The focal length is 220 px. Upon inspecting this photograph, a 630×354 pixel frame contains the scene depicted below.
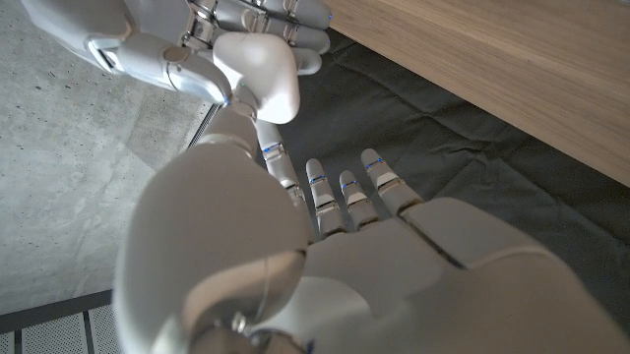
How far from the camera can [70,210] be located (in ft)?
2.839

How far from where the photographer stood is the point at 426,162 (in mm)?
443

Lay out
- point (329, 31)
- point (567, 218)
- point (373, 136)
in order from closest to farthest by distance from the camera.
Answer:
1. point (567, 218)
2. point (373, 136)
3. point (329, 31)

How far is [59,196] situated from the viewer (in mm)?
813

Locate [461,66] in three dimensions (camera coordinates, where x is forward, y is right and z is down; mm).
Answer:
(328, 226, -161)

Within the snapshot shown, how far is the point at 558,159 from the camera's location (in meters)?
0.343

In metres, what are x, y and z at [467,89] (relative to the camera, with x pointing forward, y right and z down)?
(0.368, 0.264, -0.144)

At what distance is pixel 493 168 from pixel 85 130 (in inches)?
44.77

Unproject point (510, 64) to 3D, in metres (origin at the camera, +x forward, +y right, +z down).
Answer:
(0.259, 0.237, -0.129)

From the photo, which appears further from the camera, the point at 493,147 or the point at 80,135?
the point at 80,135

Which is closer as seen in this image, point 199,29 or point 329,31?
point 199,29

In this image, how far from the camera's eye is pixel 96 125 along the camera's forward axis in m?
0.741

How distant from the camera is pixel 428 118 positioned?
44.5cm

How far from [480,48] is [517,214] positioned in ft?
0.857

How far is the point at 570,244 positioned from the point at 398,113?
1.103 ft

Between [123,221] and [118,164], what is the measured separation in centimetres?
30.7

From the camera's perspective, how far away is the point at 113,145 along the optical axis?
2.640 ft

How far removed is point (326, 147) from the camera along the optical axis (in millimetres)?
572

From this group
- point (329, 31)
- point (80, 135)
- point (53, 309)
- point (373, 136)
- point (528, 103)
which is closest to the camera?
point (528, 103)

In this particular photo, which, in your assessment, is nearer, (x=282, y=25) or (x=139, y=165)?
(x=282, y=25)

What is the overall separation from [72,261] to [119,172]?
51.3cm

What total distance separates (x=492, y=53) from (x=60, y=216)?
4.478 feet

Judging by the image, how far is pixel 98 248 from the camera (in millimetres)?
1041
